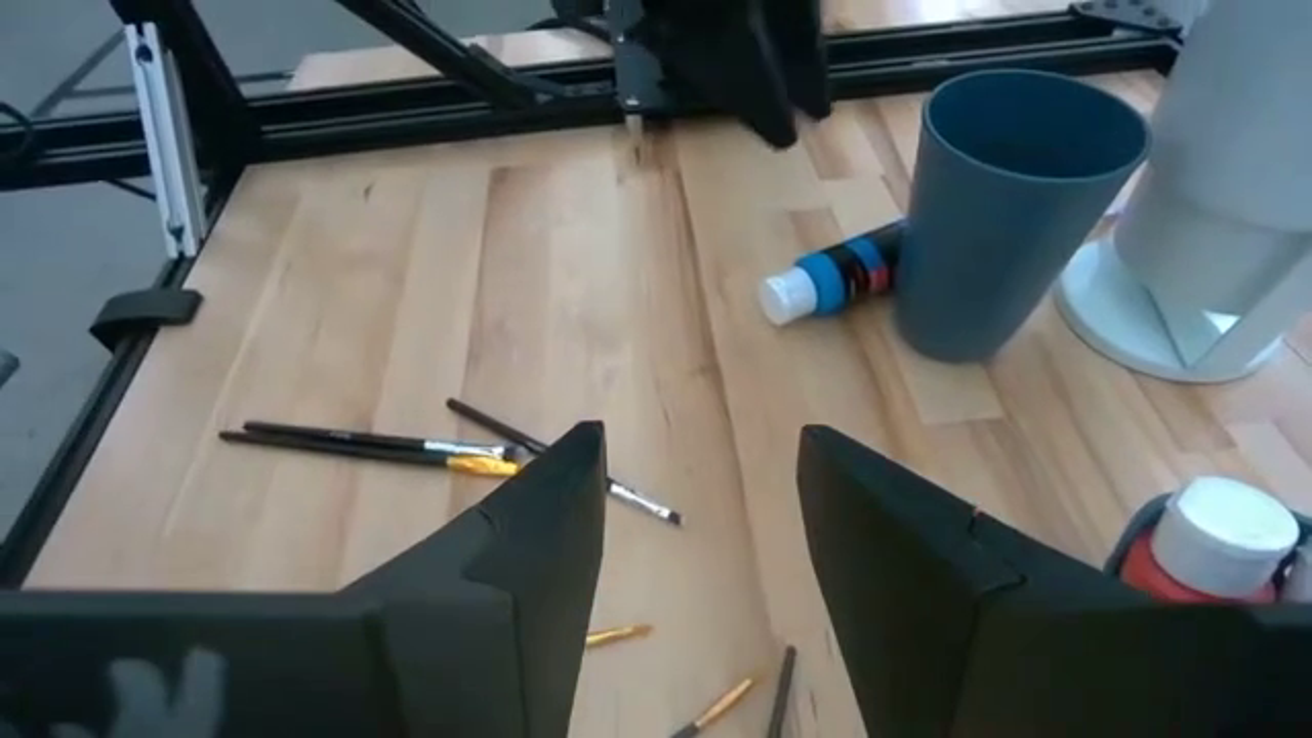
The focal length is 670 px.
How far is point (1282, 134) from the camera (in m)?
0.24
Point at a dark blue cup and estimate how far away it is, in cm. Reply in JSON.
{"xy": [1032, 152], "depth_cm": 30.1}
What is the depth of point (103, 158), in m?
0.51
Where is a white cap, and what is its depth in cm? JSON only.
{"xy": [786, 294], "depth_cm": 35.0}
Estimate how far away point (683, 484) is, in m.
0.31
